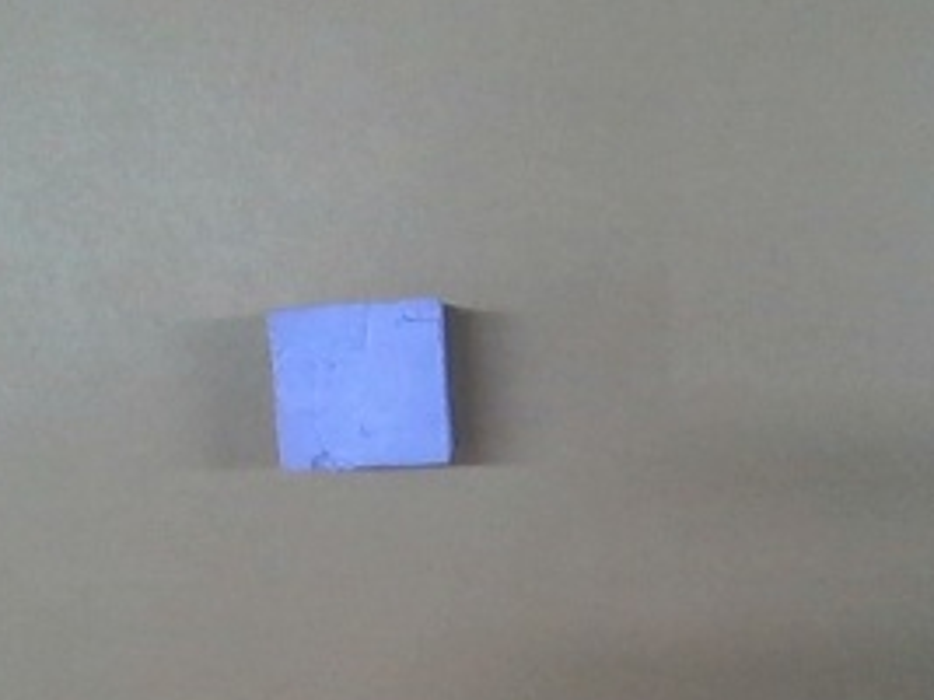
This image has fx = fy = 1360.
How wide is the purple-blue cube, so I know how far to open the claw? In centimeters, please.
6.1
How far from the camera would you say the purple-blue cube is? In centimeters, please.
48.8
